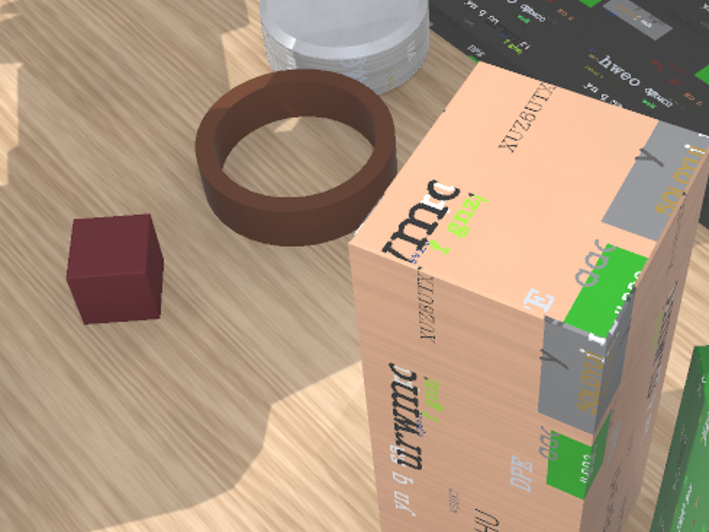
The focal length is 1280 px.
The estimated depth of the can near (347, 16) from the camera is 633 mm.
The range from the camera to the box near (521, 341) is 320 mm.
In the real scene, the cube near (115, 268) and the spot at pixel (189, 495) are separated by 102 mm, point to point.
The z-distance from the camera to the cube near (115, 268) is 543 mm.
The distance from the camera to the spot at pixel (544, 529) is 387 mm.
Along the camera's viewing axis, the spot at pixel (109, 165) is 628 mm out.
